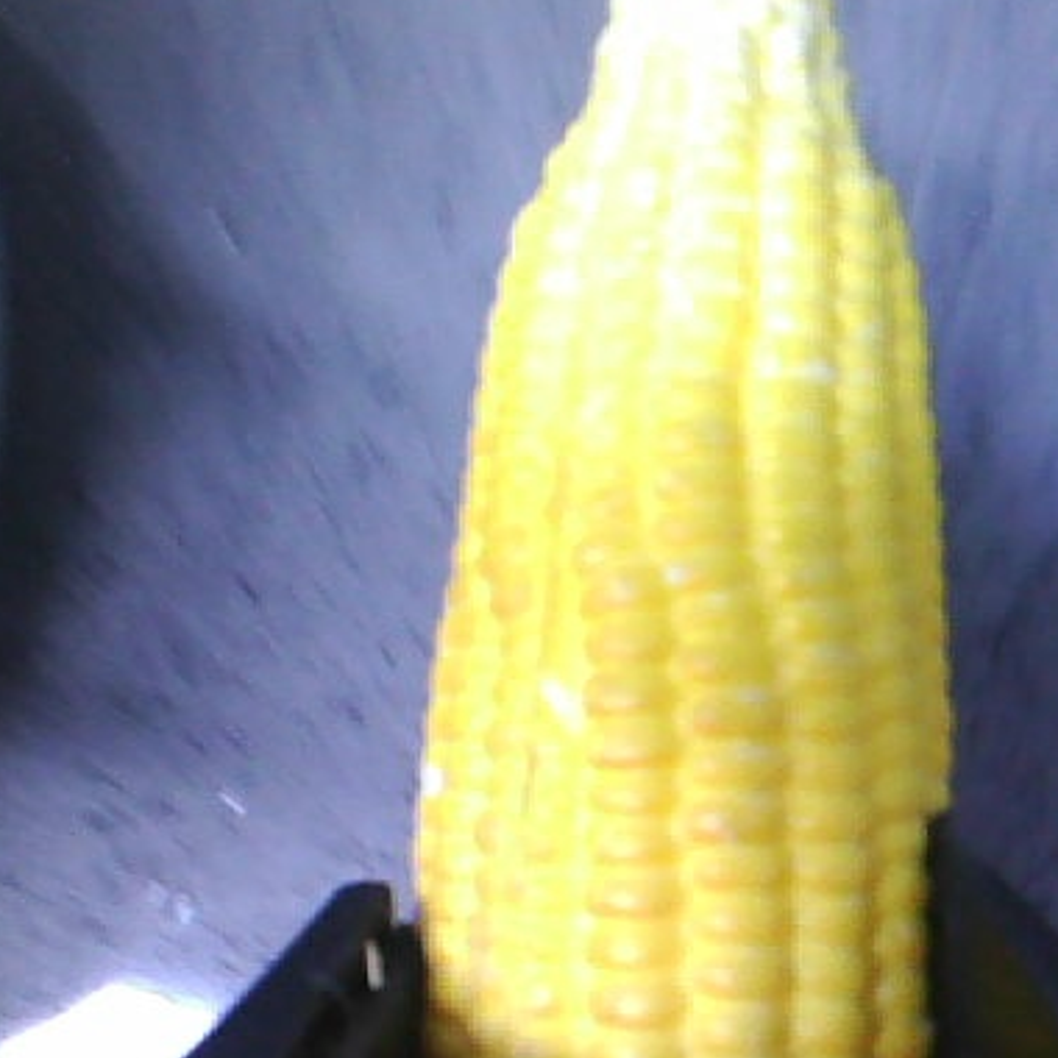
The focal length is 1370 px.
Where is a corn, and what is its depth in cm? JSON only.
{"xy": [683, 772], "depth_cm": 9.5}
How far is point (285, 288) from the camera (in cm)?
23.3
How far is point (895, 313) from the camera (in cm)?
11.4
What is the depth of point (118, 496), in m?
0.228
